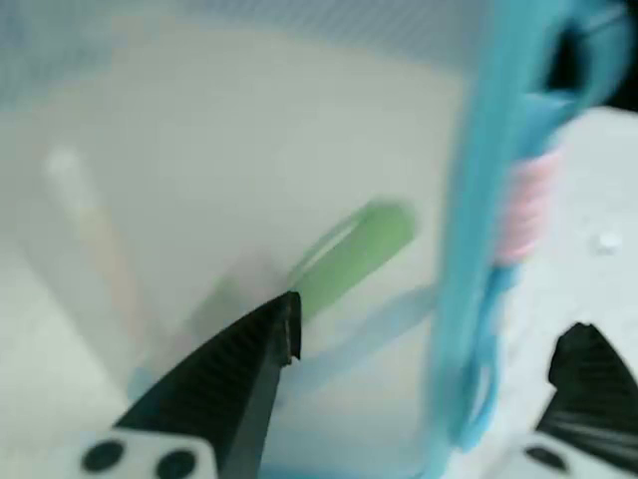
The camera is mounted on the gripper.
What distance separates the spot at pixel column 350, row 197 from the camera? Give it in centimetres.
32 centimetres
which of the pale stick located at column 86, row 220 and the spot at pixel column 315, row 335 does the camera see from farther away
the pale stick located at column 86, row 220
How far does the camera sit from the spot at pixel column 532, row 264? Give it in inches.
11 inches
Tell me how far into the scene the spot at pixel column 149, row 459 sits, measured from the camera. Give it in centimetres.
7 centimetres
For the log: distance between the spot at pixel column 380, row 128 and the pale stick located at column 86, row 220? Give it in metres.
0.24 metres
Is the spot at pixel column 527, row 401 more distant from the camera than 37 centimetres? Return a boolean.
false
